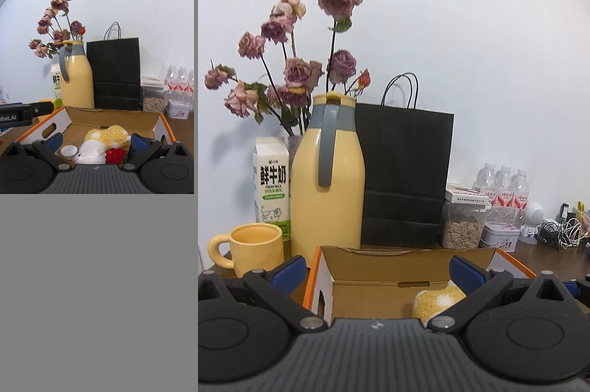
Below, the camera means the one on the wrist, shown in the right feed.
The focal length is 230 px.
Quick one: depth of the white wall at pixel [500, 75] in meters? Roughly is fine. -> 0.58 m
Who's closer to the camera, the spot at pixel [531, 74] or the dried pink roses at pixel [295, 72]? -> the dried pink roses at pixel [295, 72]
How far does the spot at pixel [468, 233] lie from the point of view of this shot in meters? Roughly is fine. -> 0.53 m
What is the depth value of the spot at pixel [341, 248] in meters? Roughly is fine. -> 0.33 m
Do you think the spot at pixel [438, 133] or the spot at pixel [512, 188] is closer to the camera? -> the spot at pixel [438, 133]
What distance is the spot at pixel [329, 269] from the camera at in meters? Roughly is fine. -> 0.33 m
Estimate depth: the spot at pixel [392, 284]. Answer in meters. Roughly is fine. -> 0.36 m
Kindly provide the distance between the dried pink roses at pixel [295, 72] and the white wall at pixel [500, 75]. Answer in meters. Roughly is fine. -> 0.59 m
